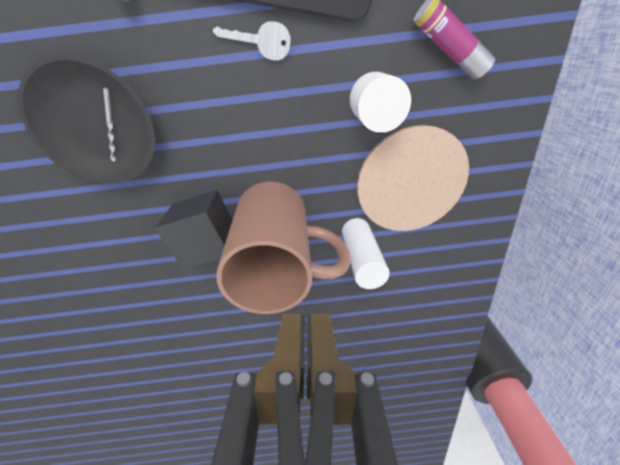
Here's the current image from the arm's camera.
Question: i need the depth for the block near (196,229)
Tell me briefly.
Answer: The range from the camera to the block near (196,229) is 9.7 inches.

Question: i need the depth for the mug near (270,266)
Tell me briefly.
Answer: The range from the camera to the mug near (270,266) is 10.7 inches.

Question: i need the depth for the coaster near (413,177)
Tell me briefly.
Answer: The range from the camera to the coaster near (413,177) is 11.0 inches.

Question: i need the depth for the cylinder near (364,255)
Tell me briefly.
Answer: The range from the camera to the cylinder near (364,255) is 9.9 inches.

